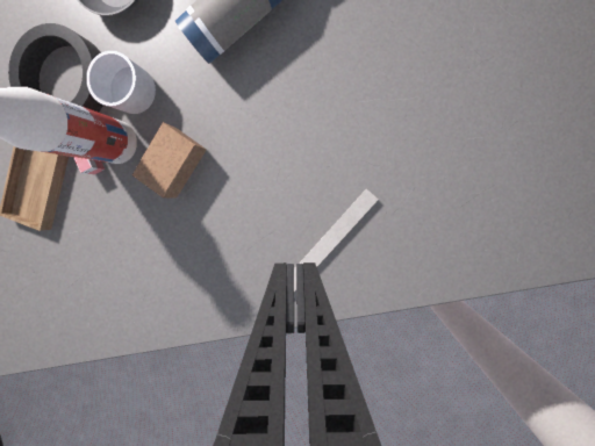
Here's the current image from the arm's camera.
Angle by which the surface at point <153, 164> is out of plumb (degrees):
90
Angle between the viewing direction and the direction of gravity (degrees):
9
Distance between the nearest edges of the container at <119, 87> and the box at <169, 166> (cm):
4
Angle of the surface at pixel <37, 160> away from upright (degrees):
90
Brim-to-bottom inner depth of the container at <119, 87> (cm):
3
